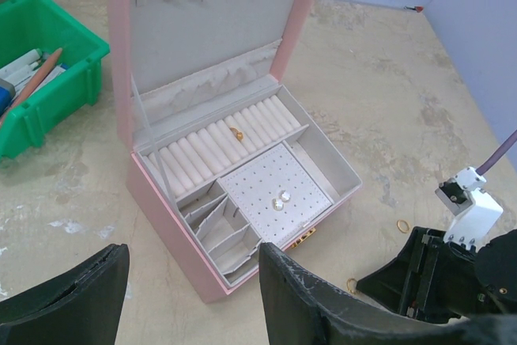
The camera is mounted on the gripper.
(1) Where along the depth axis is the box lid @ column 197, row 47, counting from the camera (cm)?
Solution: 32.3 centimetres
